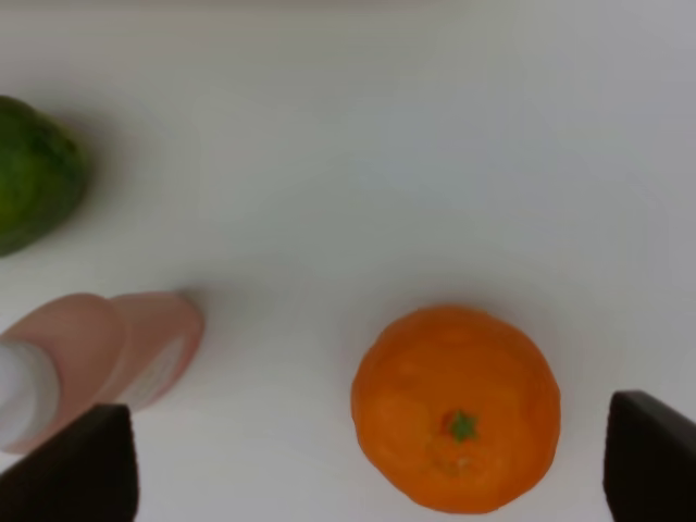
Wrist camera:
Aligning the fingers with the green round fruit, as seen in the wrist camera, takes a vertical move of 0.3 in up.
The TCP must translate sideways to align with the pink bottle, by 3.1 in left.
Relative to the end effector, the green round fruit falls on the left.
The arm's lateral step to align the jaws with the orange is 1.4 in right.
